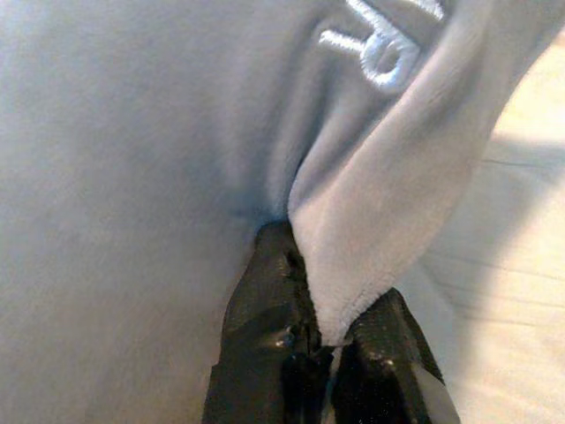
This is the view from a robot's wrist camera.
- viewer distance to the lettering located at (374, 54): 7.6 cm
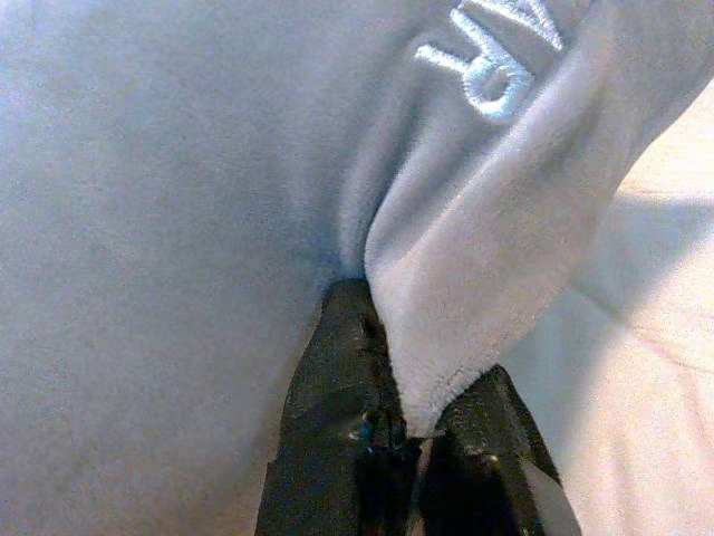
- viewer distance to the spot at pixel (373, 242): 8.7 cm
